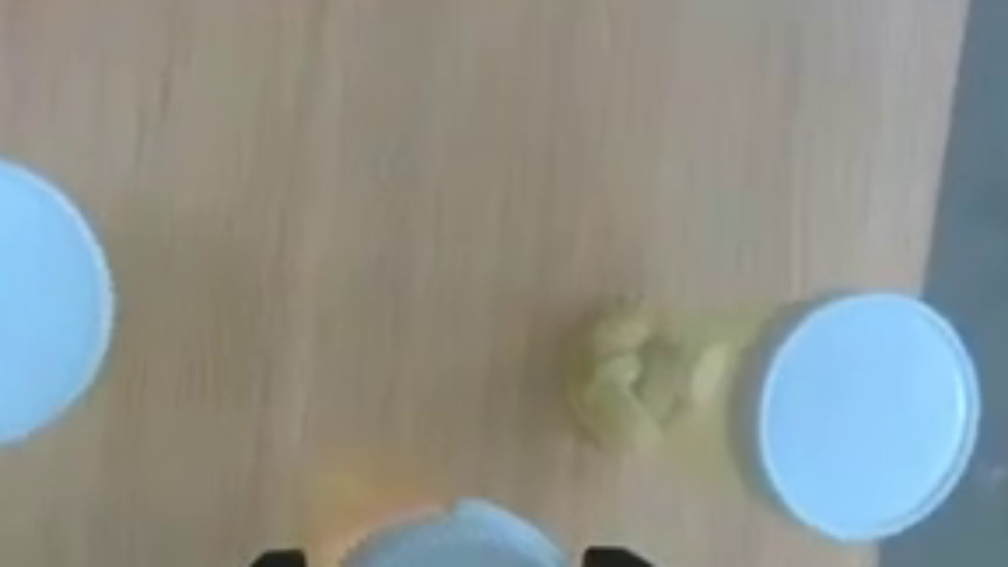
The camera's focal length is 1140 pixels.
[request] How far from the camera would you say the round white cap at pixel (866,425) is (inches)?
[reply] 4.7 in
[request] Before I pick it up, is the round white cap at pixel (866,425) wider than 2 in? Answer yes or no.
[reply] no
